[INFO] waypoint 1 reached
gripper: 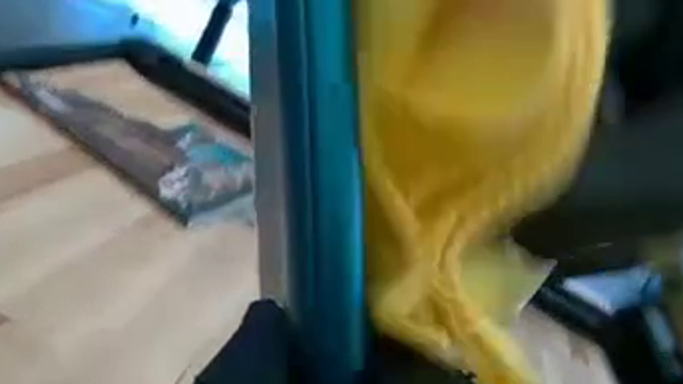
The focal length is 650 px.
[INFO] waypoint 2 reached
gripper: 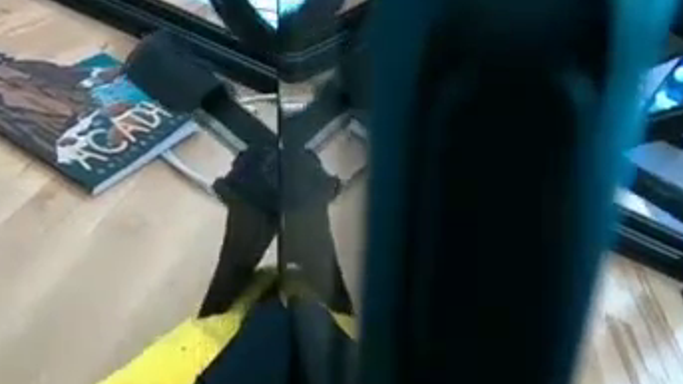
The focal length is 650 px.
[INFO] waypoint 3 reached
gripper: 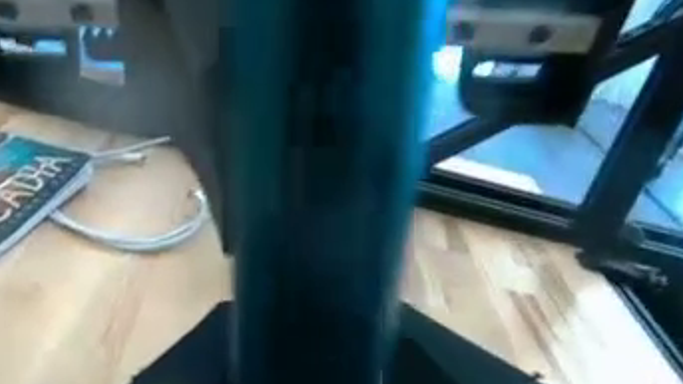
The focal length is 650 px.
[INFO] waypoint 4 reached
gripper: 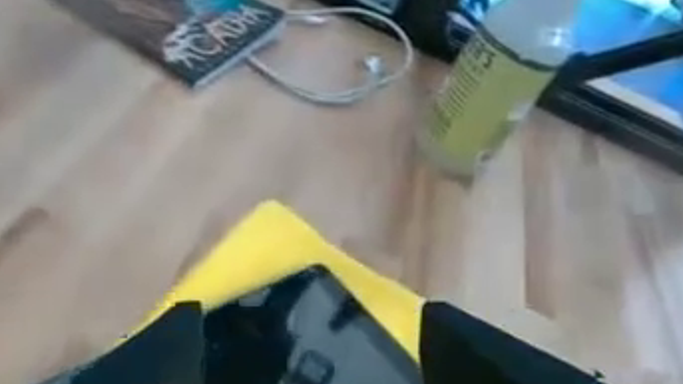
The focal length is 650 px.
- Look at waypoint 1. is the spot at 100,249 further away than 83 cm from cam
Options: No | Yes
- No
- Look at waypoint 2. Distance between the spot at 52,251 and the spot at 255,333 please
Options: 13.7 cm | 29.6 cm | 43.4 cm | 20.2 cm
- 29.6 cm
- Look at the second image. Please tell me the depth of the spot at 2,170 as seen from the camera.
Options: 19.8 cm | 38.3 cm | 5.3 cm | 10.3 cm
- 38.3 cm
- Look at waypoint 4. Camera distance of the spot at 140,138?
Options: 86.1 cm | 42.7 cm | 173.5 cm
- 42.7 cm
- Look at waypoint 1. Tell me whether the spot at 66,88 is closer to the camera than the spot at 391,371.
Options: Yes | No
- No
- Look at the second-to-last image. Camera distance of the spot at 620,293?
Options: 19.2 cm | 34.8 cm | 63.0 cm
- 63.0 cm
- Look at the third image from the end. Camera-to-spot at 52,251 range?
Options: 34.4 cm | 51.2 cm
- 34.4 cm
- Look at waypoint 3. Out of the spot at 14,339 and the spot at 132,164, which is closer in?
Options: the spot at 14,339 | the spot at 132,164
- the spot at 14,339
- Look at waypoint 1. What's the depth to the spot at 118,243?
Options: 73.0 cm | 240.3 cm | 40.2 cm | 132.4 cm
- 40.2 cm
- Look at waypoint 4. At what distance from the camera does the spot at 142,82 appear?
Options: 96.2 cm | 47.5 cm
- 47.5 cm
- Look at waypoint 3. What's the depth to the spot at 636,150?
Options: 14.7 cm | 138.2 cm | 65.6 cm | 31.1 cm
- 65.6 cm
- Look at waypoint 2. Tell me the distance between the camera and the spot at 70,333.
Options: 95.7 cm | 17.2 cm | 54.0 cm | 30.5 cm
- 30.5 cm
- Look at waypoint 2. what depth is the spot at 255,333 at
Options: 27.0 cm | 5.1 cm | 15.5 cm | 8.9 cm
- 8.9 cm
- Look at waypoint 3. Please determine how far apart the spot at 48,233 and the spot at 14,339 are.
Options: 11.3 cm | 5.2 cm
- 11.3 cm
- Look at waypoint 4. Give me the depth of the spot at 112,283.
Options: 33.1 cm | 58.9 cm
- 33.1 cm
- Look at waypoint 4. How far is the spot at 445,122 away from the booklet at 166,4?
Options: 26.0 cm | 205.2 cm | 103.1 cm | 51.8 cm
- 26.0 cm
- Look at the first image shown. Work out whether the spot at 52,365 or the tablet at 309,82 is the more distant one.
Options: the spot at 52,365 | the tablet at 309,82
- the spot at 52,365
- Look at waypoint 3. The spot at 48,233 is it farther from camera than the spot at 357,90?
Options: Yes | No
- Yes
